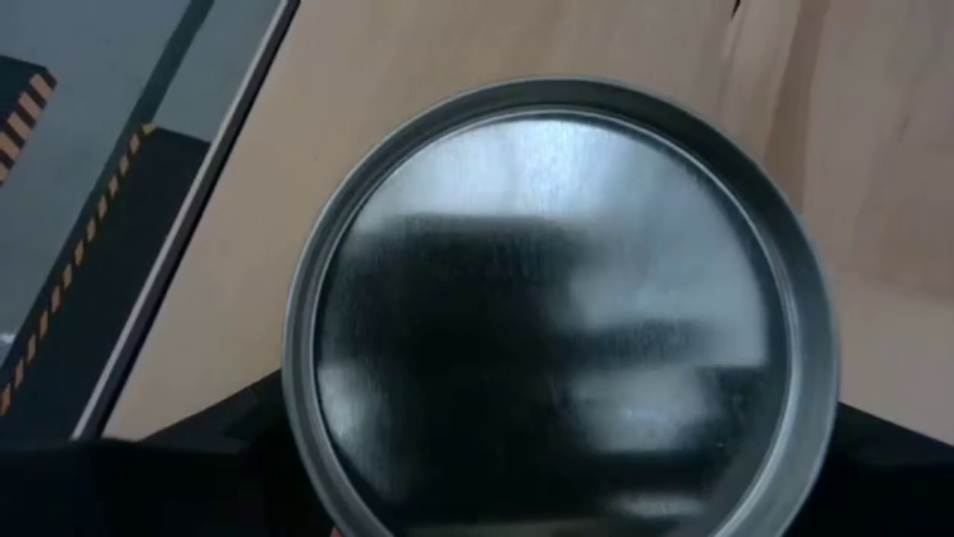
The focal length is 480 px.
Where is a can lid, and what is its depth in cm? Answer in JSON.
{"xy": [547, 358], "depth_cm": 6.4}
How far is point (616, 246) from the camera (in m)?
0.065
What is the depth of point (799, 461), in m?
0.064
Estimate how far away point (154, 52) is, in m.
1.423
